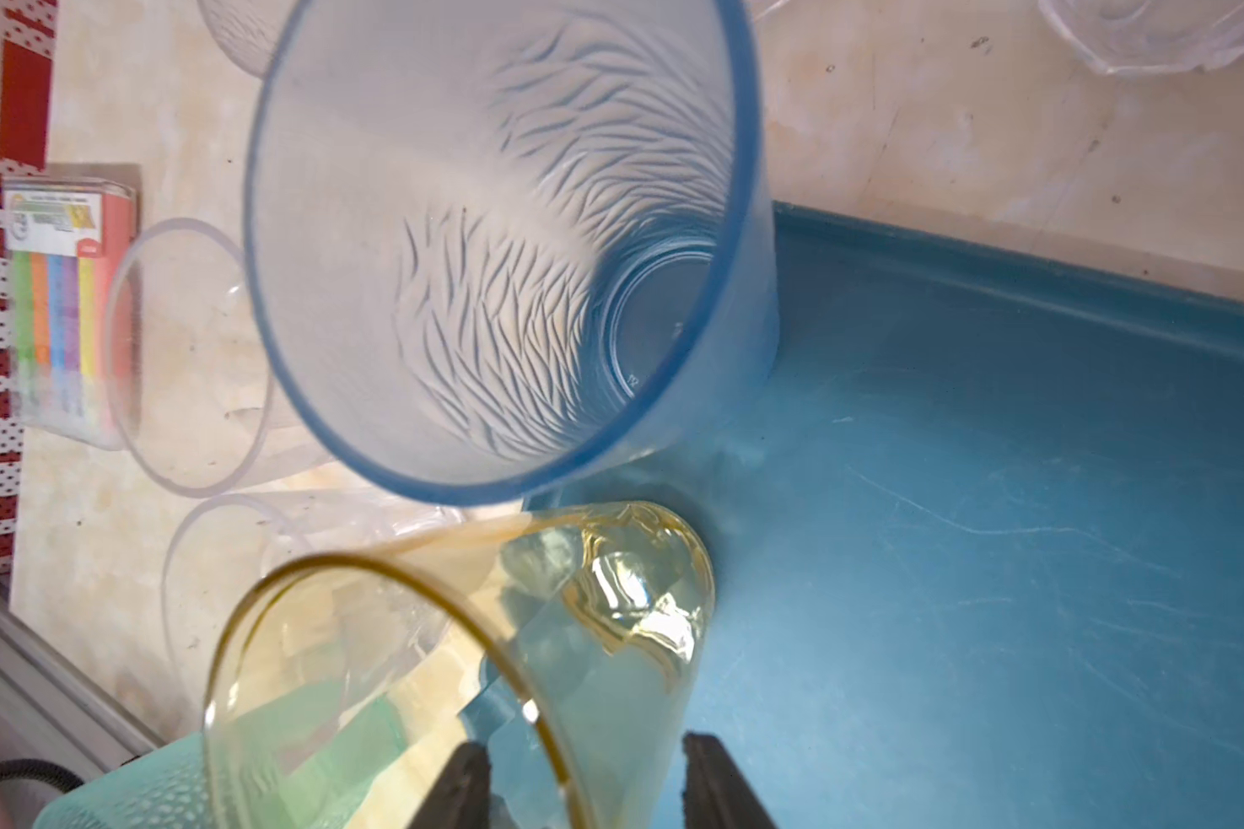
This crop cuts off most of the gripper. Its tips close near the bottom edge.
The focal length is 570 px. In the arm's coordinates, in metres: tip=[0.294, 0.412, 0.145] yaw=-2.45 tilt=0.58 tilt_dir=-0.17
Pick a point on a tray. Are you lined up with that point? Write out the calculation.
Tray: at (1033, 508)
Where the gripper would land: (715, 604)
Gap right in the picture ≈ 0.094 m
Gap up in the picture ≈ 0.037 m
Picture right, in the arm's axes = (cos(yaw), sin(yaw)) = (cos(-2.45), sin(-2.45)) = (-0.770, -0.638)
Picture up, in the arm's axes = (-sin(yaw), cos(yaw)) = (0.638, -0.770)
Move = gap right × picture right + gap up × picture up = 0.094 × (-0.770, -0.638) + 0.037 × (0.638, -0.770) = (-0.049, -0.088) m
New position = tip + move = (0.294, 0.412) + (-0.049, -0.088) = (0.245, 0.324) m
Distance to move = √((-0.049)² + (-0.088)²) = 0.101 m
Lined up (within 0.02 m)? 0.101 ≥ 0.02, so no
